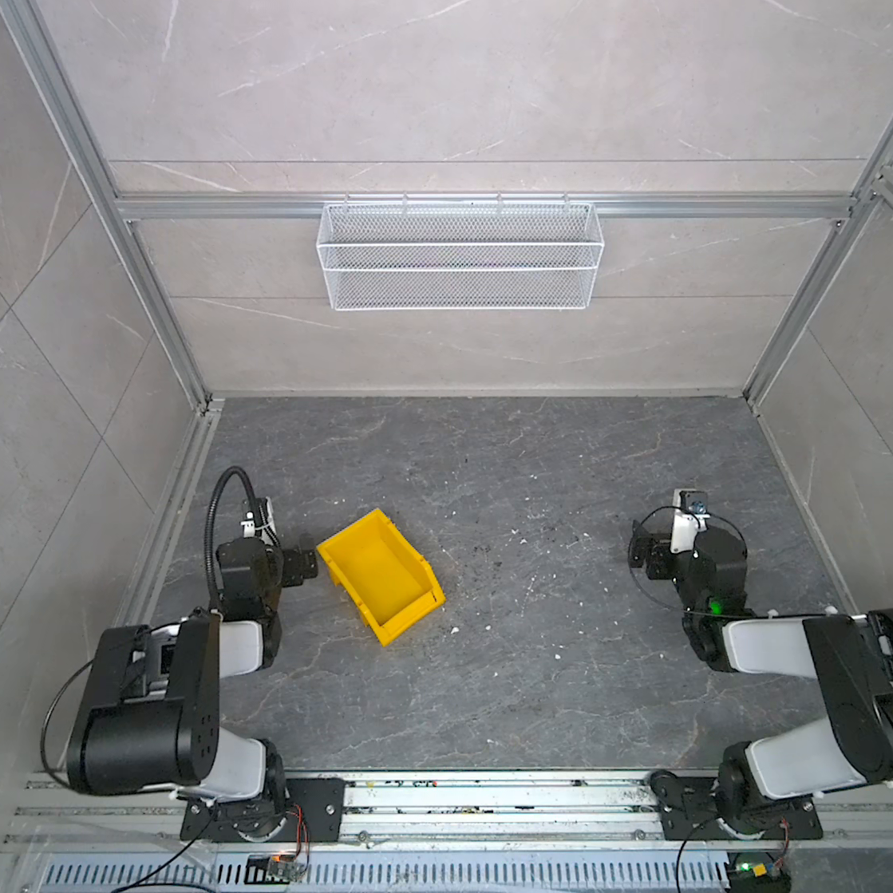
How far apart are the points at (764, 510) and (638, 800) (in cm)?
55.9
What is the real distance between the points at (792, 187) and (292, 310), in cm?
88.0
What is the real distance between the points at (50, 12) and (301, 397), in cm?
70.0
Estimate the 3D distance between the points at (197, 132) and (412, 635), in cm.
82.7
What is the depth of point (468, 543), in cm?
100.3
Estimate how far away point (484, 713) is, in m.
0.831
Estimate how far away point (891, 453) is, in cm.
91.7
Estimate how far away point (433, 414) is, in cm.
120.0
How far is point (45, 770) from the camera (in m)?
0.418
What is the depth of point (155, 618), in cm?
92.7
